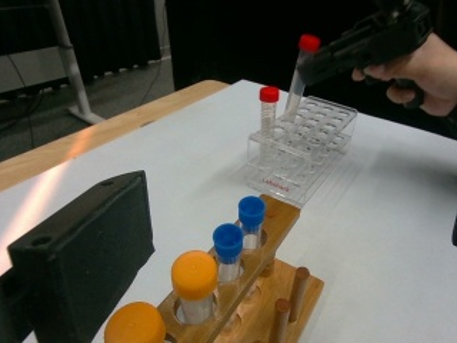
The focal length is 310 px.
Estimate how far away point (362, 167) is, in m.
0.448
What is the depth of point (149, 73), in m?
2.403
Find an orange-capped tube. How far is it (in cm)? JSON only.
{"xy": [193, 267], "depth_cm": 14.2}
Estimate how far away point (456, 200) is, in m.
0.403
